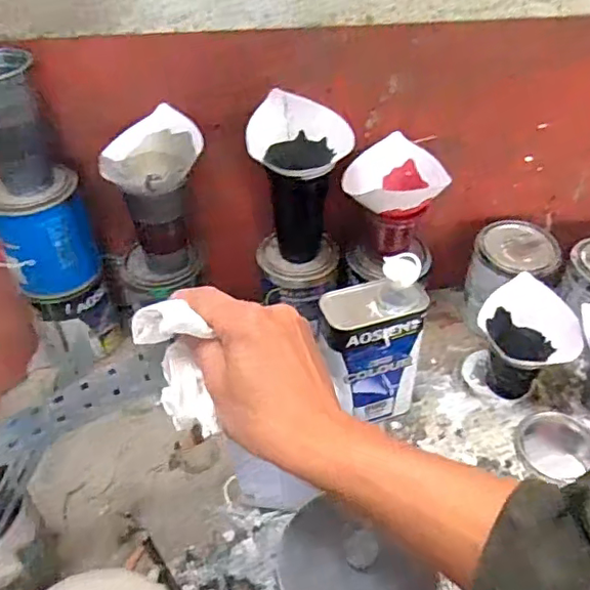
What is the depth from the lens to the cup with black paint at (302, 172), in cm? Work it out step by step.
Opposite edges: (300, 95), (300, 264)
True size parallel to the image plane ≈ 20.6 cm
Size in the image = 264 − 95 = 169 px
Focal length ≈ 590 px
Depth = focal length × true size ÷ size in the image = 590 × 20.6 ÷ 169 = 71.9 cm
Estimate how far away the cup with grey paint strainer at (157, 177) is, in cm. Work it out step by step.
Opposite edges: (164, 102), (163, 273)
True size parallel to the image plane ≈ 20.4 cm
Size in the image = √((164 − 163)² + (273 − 102)²) = 171 px
Depth = focal length × true size ÷ size in the image = 590 × 20.4 ÷ 171 = 70.4 cm
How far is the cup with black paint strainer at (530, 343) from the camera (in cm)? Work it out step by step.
Opposite edges: (486, 383), (578, 318)
True size parallel to the image plane ≈ 14.2 cm
Size in the image = √((578 − 486)² + (383 − 318)²) = 113 px
Depth = focal length × true size ÷ size in the image = 590 × 14.2 ÷ 113 = 74.1 cm
